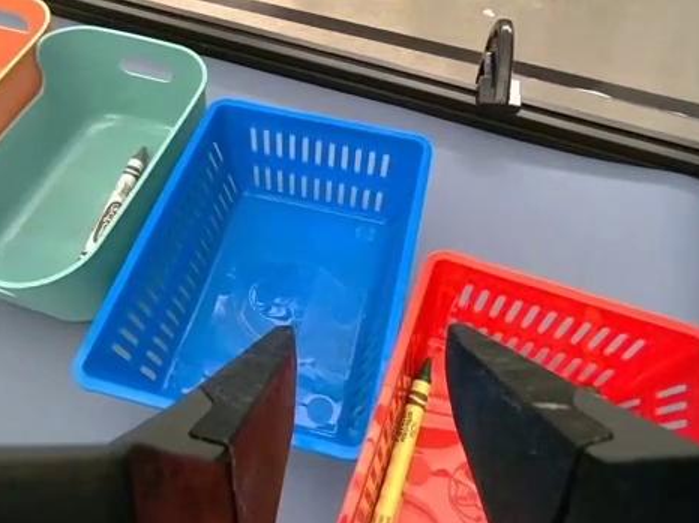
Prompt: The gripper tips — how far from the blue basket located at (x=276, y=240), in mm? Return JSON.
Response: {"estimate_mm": 168}

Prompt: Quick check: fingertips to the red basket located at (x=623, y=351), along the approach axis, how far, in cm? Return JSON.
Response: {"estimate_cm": 8.1}

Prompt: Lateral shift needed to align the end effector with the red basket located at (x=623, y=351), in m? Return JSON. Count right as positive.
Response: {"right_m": 0.111}

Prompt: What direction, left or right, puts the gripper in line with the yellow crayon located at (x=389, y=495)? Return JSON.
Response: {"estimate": "right"}

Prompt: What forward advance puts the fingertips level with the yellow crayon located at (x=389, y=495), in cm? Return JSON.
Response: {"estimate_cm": 5.7}

